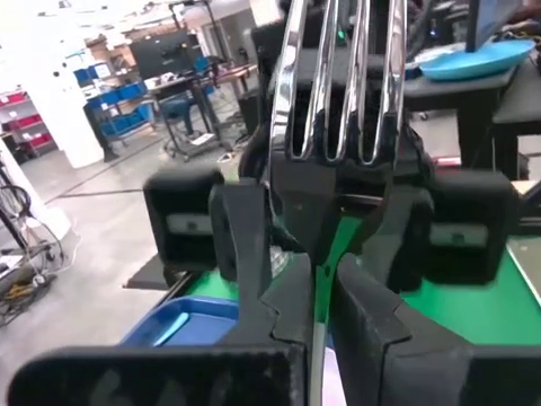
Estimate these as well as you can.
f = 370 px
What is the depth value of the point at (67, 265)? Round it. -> It's 340 centimetres away.
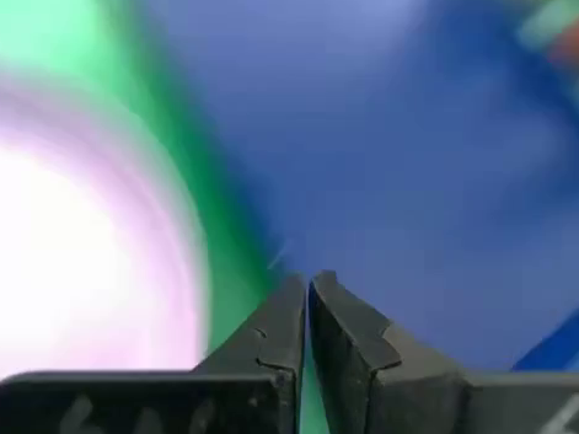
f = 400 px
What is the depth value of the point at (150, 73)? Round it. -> It's 23 centimetres away.
